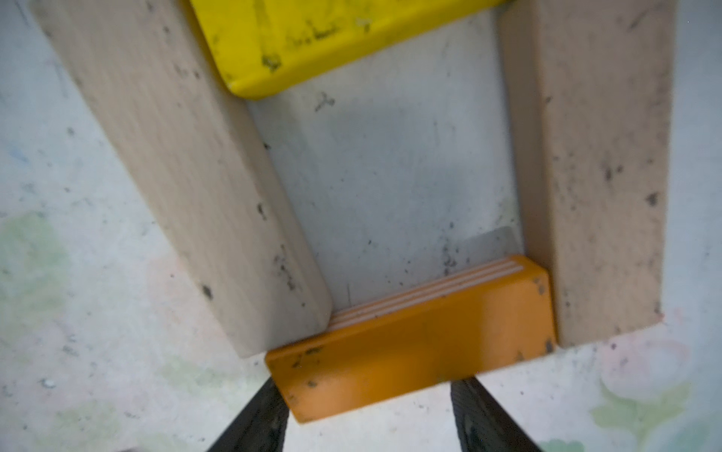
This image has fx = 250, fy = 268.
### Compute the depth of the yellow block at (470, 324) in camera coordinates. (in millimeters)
74mm.

